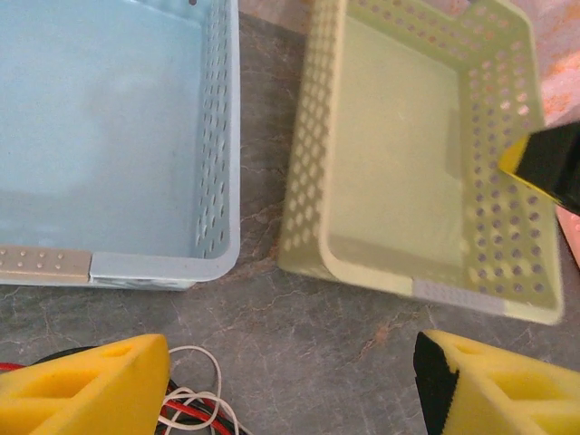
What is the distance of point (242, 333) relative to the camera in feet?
0.808

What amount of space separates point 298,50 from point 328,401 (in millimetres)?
356

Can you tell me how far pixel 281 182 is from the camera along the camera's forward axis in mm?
315

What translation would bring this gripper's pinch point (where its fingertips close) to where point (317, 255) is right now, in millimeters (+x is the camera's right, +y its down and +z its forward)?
(16, -15, 100)

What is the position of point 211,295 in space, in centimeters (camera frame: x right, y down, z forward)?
(-5.1, 5.4, 24.8)

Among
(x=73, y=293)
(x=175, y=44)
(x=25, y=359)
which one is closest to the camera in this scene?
(x=25, y=359)

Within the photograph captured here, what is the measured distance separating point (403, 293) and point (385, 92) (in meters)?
0.236

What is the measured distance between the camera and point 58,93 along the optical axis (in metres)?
0.258

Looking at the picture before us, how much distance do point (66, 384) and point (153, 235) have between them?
182mm

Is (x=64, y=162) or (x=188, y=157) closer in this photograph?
(x=64, y=162)

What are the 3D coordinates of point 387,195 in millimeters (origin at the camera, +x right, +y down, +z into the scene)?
(95, -21, 331)

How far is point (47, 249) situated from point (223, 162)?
0.102 m

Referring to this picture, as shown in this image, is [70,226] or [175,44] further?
[175,44]

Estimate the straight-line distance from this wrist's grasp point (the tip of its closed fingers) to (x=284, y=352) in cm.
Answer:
17.1

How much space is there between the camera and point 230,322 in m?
0.246

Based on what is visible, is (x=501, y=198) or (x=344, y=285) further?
(x=501, y=198)

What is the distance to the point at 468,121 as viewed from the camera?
0.385 metres

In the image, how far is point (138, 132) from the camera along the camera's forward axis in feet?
0.896

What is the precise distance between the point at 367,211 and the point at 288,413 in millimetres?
174

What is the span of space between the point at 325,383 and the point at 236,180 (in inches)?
6.41

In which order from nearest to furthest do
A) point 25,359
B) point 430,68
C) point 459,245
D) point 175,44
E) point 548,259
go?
point 25,359 < point 548,259 < point 175,44 < point 459,245 < point 430,68

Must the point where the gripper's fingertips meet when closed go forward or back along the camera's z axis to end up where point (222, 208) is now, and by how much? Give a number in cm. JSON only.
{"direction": "forward", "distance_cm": 10.6}

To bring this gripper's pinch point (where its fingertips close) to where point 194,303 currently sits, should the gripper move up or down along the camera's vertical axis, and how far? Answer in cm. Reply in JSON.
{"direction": "down", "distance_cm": 2.3}

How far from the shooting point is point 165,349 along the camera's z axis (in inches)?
3.72

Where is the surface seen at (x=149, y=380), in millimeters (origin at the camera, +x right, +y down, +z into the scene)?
(-32, 38, 84)

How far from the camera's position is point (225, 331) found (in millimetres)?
242

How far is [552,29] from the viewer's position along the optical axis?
1.474 feet
